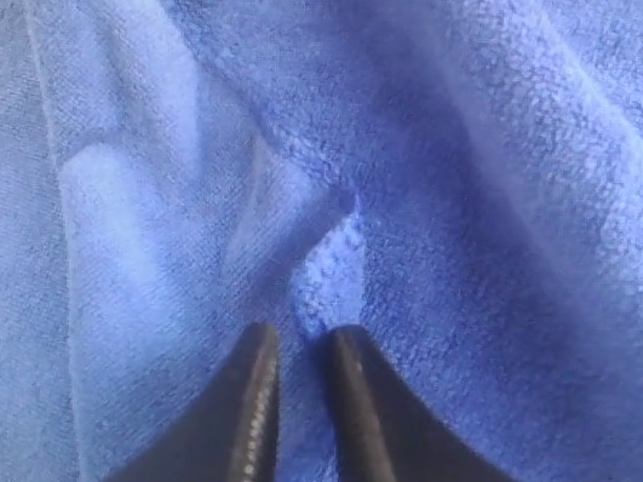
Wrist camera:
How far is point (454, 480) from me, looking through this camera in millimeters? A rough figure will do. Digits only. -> 70
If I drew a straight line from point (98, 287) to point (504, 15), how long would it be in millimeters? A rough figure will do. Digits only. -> 109
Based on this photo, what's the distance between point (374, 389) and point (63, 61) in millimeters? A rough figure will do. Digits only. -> 119
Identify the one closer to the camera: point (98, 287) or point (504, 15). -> point (504, 15)
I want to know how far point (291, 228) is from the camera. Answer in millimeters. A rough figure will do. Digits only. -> 140
